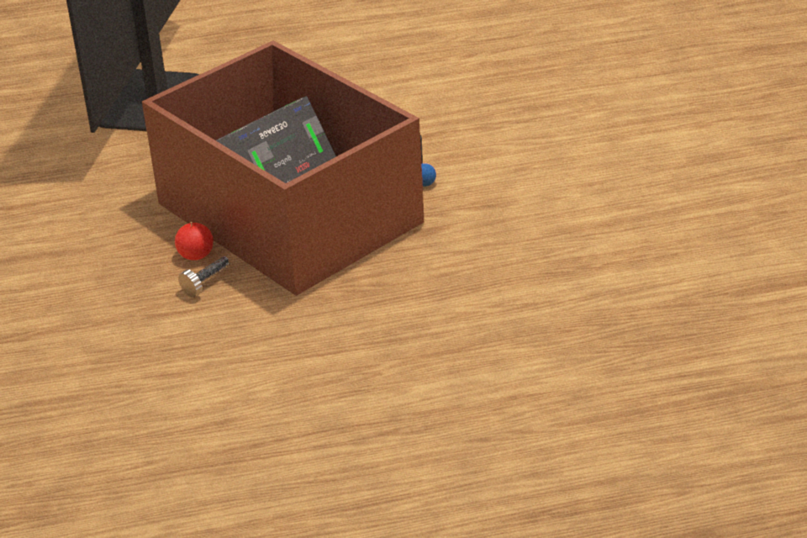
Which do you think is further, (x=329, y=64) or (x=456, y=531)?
(x=329, y=64)

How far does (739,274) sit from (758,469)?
476 mm

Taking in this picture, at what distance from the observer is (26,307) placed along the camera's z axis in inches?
113.05

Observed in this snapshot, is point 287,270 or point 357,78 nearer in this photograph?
point 287,270

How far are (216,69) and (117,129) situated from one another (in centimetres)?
36.0

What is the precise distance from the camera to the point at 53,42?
361.6 cm

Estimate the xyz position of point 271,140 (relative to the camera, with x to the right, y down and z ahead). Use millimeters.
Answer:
(-235, -229, 3000)

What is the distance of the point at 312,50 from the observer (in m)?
3.537

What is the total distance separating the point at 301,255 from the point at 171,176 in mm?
339

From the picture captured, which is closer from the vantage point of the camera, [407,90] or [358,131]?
[358,131]

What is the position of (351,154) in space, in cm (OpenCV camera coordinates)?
(-8.6, -19.2, 280.5)

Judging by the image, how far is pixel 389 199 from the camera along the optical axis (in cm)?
292.4

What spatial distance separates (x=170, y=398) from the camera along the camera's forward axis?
2665mm

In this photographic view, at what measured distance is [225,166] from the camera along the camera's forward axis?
284.5cm

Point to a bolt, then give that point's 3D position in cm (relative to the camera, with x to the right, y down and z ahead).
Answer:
[196, 279], at (-35.1, 1.8, 284.5)

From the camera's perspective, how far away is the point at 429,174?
3082 millimetres

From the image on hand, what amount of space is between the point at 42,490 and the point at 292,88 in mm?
971

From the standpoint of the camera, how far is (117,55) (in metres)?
3.187
